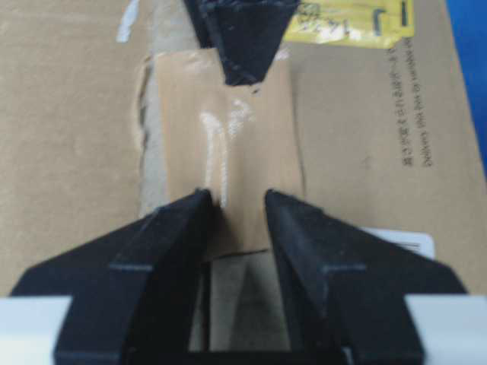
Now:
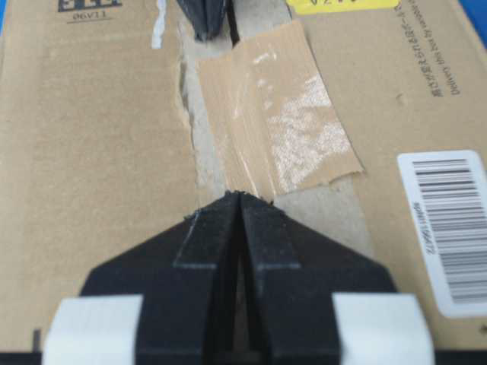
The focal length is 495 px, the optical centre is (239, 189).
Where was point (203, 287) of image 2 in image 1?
on the gripper
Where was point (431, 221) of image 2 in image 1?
hidden
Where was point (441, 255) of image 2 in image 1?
hidden
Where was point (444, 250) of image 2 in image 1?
hidden
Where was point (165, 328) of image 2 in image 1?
on the gripper
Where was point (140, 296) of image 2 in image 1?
on the gripper
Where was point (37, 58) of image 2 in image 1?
out of view
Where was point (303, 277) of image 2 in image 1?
on the gripper
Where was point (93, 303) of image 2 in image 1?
on the gripper
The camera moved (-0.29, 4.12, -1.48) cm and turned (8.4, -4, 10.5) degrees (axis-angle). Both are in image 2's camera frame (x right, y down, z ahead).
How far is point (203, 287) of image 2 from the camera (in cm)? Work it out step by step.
In image 1: it moves with the camera, so can't triangulate
Estimated depth: about 8.8 cm
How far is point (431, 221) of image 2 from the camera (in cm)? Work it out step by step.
In image 1: hidden, so can't triangulate
Estimated depth: about 16.8 cm
